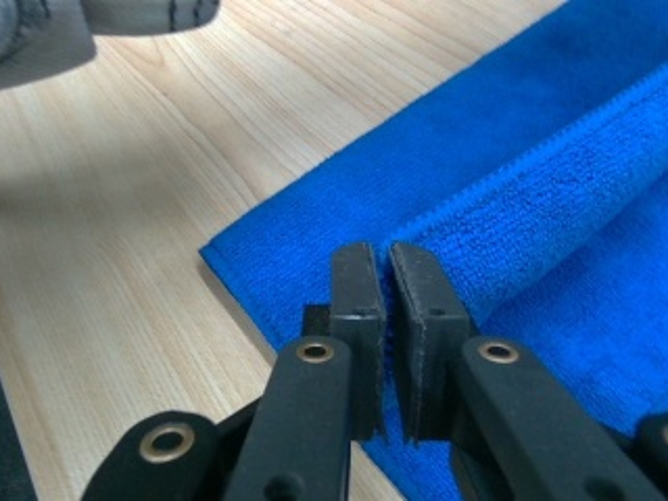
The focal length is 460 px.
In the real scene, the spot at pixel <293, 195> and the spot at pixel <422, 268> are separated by 11.1 cm, point to point.
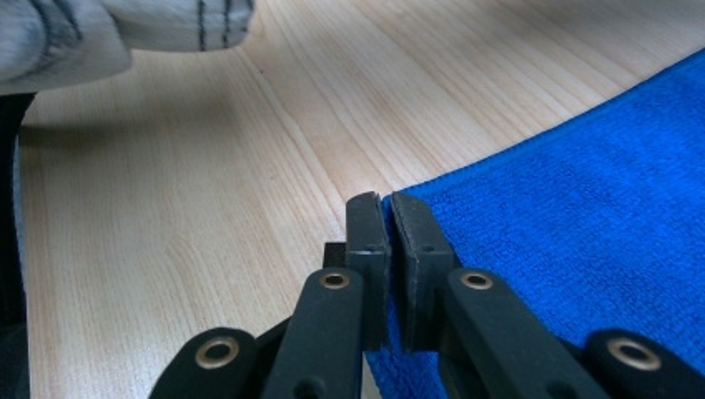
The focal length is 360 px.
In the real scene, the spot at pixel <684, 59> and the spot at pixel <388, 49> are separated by 13.4 cm, point to point.
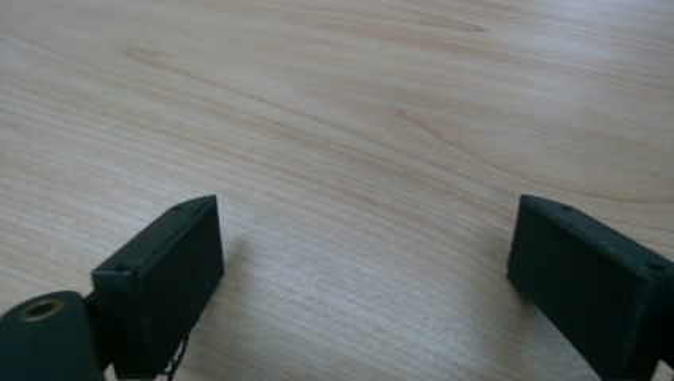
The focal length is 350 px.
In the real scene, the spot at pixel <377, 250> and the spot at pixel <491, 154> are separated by 5.3 cm, point to point.
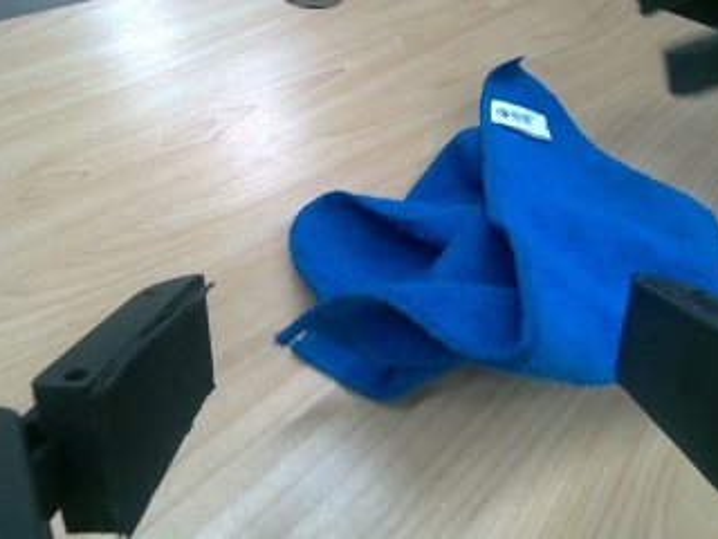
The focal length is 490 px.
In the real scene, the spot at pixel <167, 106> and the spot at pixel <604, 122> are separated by 26.7 cm, point to point.
